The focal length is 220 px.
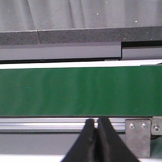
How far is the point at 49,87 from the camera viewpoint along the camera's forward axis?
0.38 meters

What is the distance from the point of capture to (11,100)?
352mm

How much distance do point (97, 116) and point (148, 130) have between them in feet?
0.23

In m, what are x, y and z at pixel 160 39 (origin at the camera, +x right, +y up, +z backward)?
(0.203, 0.105, -0.546)

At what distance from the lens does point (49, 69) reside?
43.4cm

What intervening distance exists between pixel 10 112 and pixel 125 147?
0.27 m

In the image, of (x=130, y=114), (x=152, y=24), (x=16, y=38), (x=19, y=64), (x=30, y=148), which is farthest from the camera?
(x=19, y=64)

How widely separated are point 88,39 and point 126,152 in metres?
0.51

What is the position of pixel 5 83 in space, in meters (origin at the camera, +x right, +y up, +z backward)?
(-0.132, -0.005, -0.399)

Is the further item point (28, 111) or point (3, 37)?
point (3, 37)

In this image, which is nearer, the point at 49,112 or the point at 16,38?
the point at 49,112

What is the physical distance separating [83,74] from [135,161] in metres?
0.33

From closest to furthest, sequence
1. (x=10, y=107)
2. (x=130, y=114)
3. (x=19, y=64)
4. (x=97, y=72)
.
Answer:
(x=130, y=114) < (x=10, y=107) < (x=97, y=72) < (x=19, y=64)

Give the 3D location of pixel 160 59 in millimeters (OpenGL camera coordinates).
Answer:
(216, 57, -583)

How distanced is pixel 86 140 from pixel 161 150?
27.3cm

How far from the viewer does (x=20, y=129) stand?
1.057 ft

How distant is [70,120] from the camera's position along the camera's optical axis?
0.30 m

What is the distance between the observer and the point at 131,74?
38.4 cm

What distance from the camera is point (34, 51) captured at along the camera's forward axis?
0.62 m

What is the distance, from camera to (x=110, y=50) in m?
0.59

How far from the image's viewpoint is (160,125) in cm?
28.0

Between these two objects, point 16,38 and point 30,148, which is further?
point 16,38

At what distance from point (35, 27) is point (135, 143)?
17.02 inches
